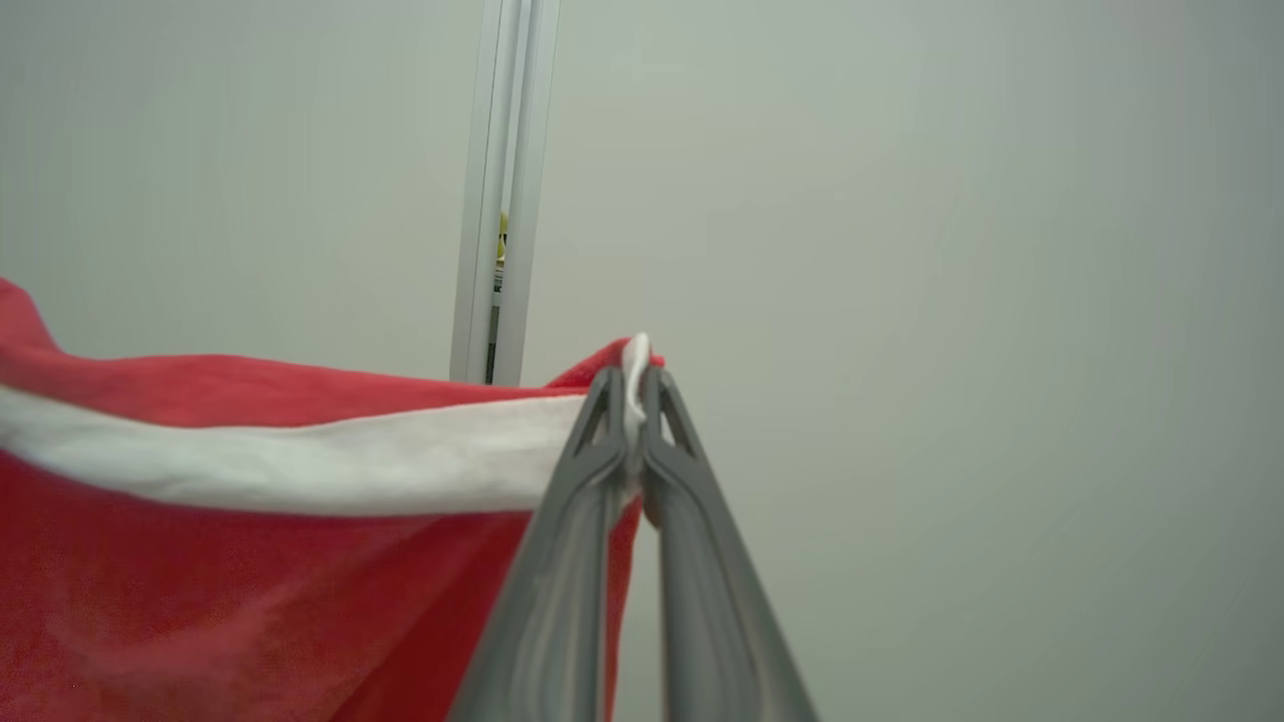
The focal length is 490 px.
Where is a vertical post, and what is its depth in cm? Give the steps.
Location: (508, 192)
Edges: (466, 186), (539, 194)
Size in pixels = √((539 - 466)² + (194 - 186)²) = 73 px
Physical size ≈ 8.1 cm
Distance = focal length × physical size / size in pixels = 490 × 8.1 / 73 = 54.4 cm
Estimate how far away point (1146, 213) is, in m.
0.50
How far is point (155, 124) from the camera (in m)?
0.53
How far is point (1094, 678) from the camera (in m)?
0.55
